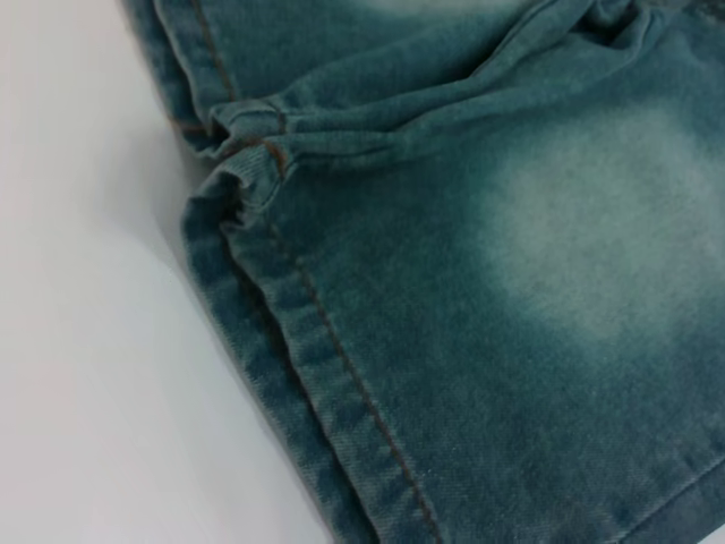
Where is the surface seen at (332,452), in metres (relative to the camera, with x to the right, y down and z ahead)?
(-0.007, 0.050, 0.196)

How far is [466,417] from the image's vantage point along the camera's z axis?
217mm

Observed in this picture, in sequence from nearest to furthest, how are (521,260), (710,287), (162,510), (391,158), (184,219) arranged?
1. (162,510)
2. (184,219)
3. (391,158)
4. (521,260)
5. (710,287)

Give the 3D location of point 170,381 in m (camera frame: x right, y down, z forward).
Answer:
(-0.050, 0.028, 0.186)

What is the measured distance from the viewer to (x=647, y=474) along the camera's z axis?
0.24 meters

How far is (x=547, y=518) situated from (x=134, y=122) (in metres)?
0.18

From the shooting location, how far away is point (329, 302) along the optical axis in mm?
211

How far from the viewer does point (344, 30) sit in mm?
263

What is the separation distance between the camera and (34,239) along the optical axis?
0.611ft

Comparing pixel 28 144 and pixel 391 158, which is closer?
pixel 28 144

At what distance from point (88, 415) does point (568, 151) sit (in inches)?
8.29

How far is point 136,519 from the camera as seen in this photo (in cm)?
17.0

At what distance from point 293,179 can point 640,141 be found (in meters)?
0.17

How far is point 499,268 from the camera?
24.8cm

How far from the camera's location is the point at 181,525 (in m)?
0.17

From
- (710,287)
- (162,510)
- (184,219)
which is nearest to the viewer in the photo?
(162,510)

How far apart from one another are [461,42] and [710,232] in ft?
0.47

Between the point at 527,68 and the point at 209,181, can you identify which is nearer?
the point at 209,181

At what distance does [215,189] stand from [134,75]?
60 millimetres

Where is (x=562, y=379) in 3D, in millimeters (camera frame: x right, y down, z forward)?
(71, 36, 240)

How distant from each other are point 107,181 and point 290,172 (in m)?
0.05

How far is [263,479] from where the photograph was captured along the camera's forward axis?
0.19 meters

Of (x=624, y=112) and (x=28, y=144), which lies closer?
(x=28, y=144)
